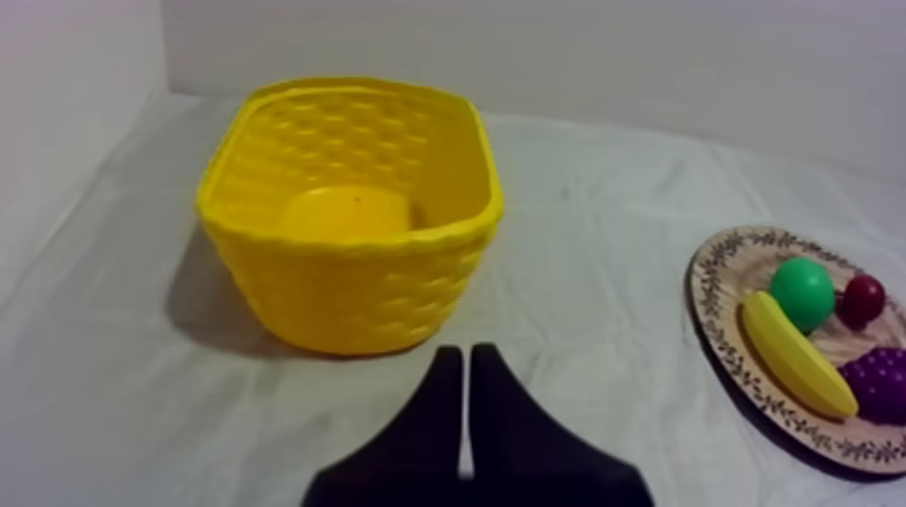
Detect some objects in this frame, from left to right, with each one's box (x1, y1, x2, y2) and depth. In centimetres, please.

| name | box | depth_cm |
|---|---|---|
| yellow basket | [197, 78, 503, 355] | 29.4 |
| decorated round plate | [689, 227, 906, 475] | 47.6 |
| yellow toy banana | [743, 291, 857, 419] | 35.0 |
| green toy fruit | [768, 258, 836, 334] | 38.9 |
| red toy cherry | [837, 275, 886, 329] | 40.7 |
| purple toy grapes | [839, 347, 906, 425] | 32.2 |

